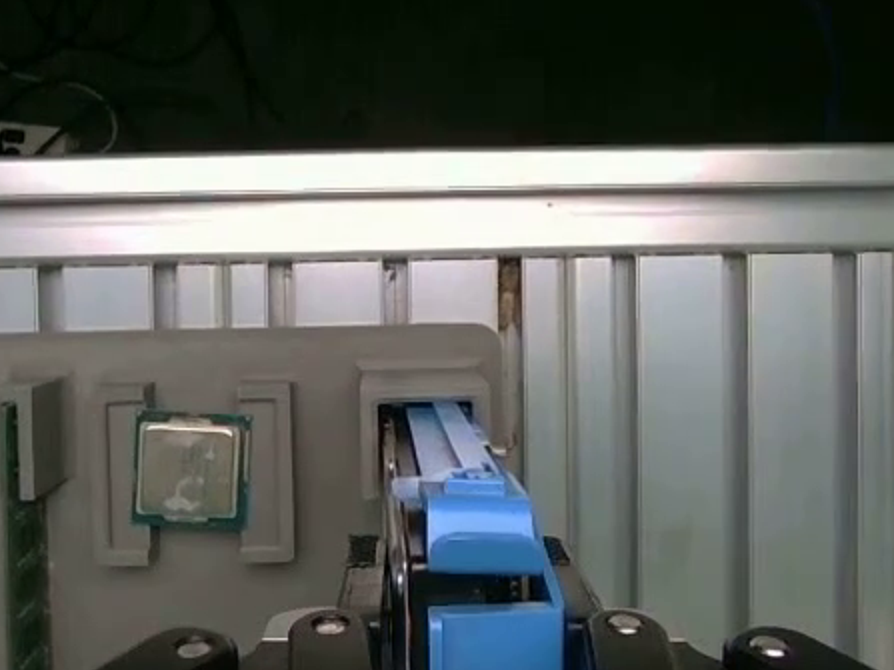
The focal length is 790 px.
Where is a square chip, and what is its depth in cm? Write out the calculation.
Location: (191, 455)
Edges: (188, 527), (193, 415)
Span in the image = sqrt((193 - 188)^2 + (527 - 415)^2) = 112 px
Physical span: about 3.7 cm
Depth = focal length * physical span / span in the image = 790 * 3.7 / 112 = 26.1 cm
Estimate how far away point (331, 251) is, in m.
0.27
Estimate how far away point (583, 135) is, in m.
1.11
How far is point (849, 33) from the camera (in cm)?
110.9
